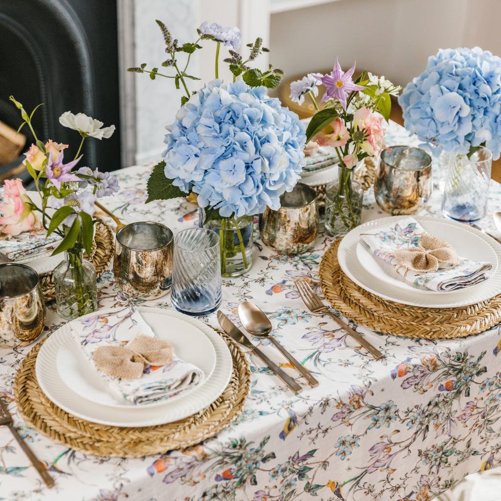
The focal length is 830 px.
Depth-wise, of the white dinner plate located at (x=134, y=412) and the ribbed glass tumbler located at (x=195, y=272), the nearer is the white dinner plate.
In this image, the depth of the silver fork located at (x=322, y=308) is roughly 1.34 meters.
Looking through the camera, the stacked white plate located at (x=116, y=410) is about 1.10 meters away.
The distance from the camera to the folded napkin located at (x=124, y=336) comes out to 1.19 meters.
Looking through the camera, the braided straw charger located at (x=122, y=435) is about 1.08 meters away.
The range from the camera to point (x=425, y=386) is 1.27 meters.
Comparing how far point (x=496, y=413) and point (x=14, y=208) are from the camera, the nearer is point (x=14, y=208).
